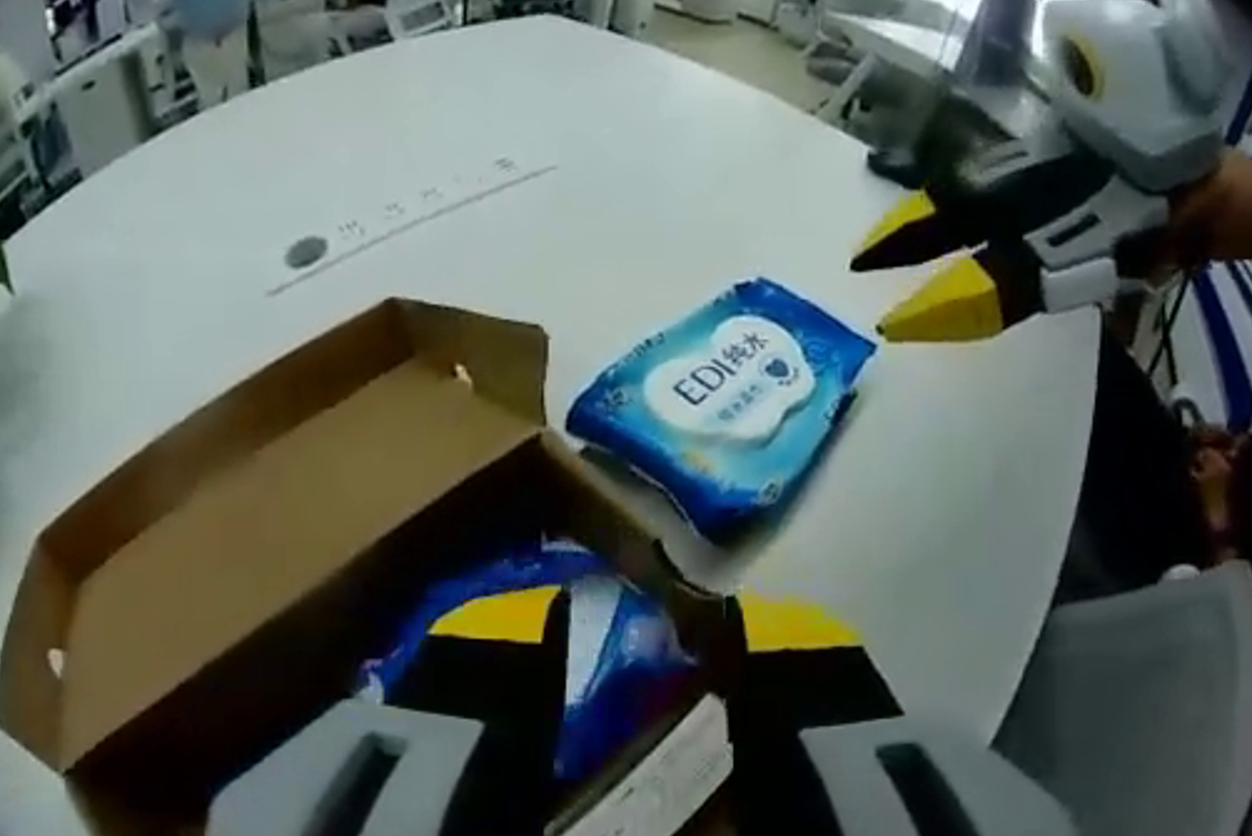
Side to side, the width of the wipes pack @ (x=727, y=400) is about 5 in.
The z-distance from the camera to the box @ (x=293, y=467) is 8 in.
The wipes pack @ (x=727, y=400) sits 11 in from the camera.
